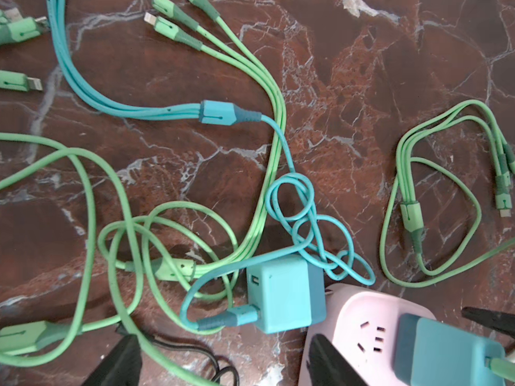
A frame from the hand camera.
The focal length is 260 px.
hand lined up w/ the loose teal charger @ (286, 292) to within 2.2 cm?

No

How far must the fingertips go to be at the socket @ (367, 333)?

13.0 cm

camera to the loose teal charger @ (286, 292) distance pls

16.3 cm

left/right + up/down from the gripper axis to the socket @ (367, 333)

9.7 cm right, 6.5 cm down

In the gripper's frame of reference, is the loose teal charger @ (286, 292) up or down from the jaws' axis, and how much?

3.3 cm down

